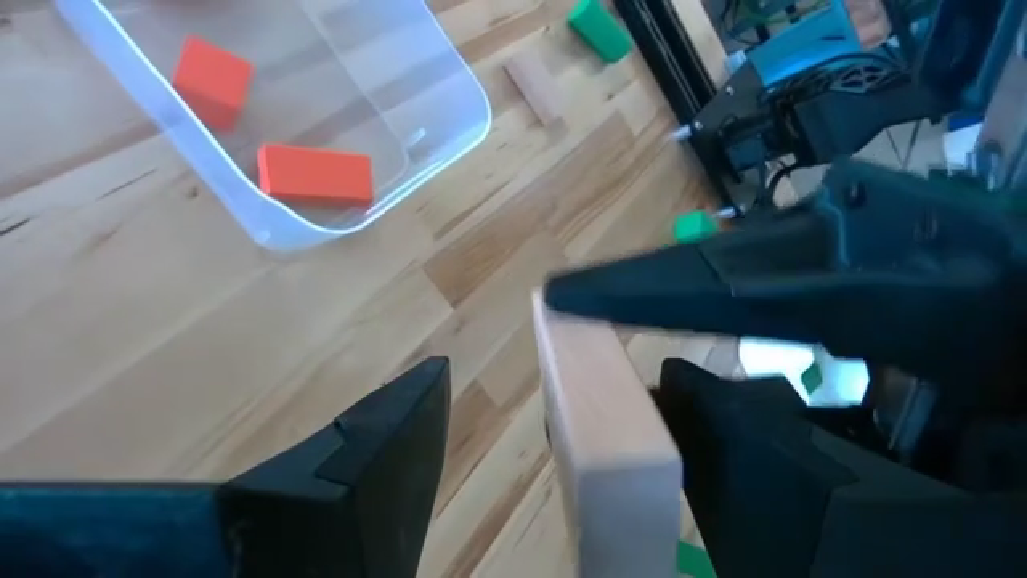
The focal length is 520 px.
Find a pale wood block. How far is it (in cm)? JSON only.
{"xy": [525, 66], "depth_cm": 44.1}
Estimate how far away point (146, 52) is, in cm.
26.9
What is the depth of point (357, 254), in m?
0.321
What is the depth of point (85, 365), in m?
0.233
